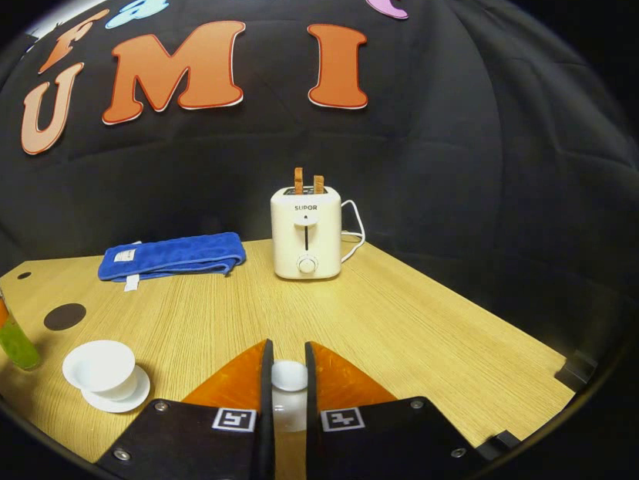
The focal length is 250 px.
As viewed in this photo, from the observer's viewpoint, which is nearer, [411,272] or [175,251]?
[411,272]

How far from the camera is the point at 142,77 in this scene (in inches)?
14.81

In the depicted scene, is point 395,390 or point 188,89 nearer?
point 395,390

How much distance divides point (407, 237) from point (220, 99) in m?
0.694

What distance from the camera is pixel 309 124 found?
0.577 meters

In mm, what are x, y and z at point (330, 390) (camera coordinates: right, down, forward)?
(7, 74, 91)

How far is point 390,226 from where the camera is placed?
0.756 metres

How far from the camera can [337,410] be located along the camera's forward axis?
71 millimetres

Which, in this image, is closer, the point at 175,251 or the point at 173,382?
the point at 173,382

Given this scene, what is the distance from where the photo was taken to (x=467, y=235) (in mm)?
702

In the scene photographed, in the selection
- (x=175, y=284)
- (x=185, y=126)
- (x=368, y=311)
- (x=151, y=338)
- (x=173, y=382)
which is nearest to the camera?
(x=173, y=382)

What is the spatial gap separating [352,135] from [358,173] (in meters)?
0.122

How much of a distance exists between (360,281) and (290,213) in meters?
0.188

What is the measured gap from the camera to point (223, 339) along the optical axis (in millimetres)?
274

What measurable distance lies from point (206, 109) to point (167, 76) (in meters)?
0.163

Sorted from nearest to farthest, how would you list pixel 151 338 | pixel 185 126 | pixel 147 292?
pixel 151 338 → pixel 147 292 → pixel 185 126

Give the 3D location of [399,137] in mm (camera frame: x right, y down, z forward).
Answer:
(246, -335, 649)

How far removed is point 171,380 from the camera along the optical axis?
186 mm

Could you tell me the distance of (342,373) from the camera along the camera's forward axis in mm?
107

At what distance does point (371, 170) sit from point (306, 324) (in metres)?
0.529

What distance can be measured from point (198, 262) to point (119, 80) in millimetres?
606

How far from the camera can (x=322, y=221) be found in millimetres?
416

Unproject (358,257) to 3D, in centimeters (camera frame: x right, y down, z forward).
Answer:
(9.1, 4.5, 56.5)
